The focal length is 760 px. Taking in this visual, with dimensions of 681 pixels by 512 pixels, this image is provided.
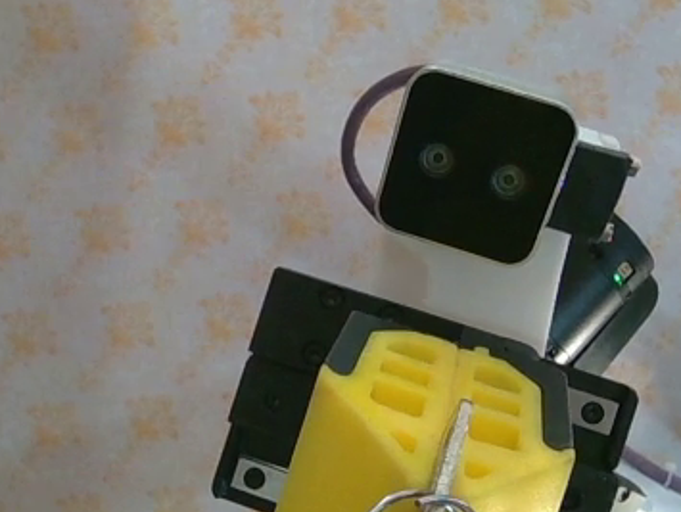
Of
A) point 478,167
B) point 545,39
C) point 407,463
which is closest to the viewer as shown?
point 407,463

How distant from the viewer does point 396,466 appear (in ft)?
0.390

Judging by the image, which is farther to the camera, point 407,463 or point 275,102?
point 275,102

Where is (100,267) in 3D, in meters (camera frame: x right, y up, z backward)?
(-0.227, -0.012, -0.723)

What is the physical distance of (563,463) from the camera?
13.3 cm

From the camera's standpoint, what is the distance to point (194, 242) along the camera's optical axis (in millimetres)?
721

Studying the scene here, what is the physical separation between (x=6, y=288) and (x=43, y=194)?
9.7 centimetres

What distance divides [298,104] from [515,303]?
1.759 ft

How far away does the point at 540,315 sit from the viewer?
0.674ft

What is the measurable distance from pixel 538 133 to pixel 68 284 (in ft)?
2.057

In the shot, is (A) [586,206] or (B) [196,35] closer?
(A) [586,206]

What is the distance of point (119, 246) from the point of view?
72.1 cm

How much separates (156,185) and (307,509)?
0.619 m

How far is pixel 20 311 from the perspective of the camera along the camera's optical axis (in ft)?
2.381

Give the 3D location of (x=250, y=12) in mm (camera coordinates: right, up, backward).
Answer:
(-82, 221, -704)

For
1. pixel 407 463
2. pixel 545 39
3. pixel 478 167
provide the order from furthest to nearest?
pixel 545 39
pixel 478 167
pixel 407 463

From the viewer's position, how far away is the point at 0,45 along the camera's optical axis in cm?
70.6

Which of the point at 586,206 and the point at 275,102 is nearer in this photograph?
the point at 586,206

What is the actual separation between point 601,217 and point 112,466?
0.654 meters

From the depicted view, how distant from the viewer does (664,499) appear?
1.179 feet

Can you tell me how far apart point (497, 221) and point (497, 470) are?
0.256ft

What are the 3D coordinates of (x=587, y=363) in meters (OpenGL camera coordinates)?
(0.093, -0.040, -0.279)

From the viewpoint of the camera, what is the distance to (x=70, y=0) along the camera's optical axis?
27.69 inches
